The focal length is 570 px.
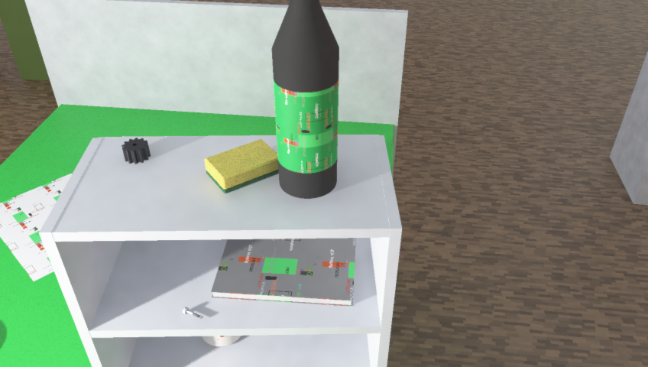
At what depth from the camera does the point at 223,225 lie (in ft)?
2.243

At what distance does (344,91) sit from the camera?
5.083ft

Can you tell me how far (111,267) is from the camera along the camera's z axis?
87.1cm

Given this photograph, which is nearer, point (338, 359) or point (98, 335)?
point (98, 335)

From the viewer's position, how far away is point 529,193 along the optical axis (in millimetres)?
2364

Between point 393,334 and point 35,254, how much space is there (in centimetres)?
106.8

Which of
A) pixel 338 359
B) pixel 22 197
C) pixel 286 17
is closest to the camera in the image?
pixel 286 17

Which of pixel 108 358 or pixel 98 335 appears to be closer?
pixel 98 335

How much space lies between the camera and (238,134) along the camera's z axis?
155.0 centimetres

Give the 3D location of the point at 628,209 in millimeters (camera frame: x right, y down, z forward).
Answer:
(1217, 102, 2285)

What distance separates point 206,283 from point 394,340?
1.055 meters

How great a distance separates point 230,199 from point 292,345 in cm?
36.8

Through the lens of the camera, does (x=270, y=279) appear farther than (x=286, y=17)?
Yes

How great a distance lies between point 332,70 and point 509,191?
1.906 meters

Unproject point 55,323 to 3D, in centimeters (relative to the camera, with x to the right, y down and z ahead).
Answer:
(-48.5, 25.3, 103.3)

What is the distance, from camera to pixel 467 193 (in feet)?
7.753

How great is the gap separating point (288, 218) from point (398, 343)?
1190mm

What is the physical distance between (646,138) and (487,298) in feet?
3.172

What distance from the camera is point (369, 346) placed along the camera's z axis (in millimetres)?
958

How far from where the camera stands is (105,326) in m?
0.787

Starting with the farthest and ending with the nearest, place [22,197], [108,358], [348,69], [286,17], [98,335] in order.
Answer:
1. [348,69]
2. [22,197]
3. [108,358]
4. [98,335]
5. [286,17]

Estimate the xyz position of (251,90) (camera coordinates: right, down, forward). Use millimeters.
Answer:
(-200, -257, 1581)

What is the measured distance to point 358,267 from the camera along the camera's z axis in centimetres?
87.7
